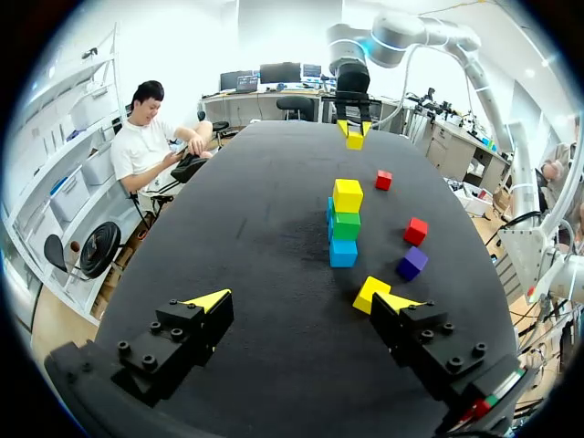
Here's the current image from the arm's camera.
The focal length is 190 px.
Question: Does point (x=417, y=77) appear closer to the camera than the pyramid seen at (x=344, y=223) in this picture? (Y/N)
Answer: N

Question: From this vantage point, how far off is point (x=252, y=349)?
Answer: About 168 millimetres

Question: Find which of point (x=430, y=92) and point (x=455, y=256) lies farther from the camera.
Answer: Point (x=430, y=92)

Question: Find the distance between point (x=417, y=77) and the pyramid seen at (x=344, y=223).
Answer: About 3179 millimetres

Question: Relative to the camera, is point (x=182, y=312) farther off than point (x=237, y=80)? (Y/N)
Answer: N

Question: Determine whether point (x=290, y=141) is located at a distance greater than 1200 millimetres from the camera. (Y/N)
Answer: N

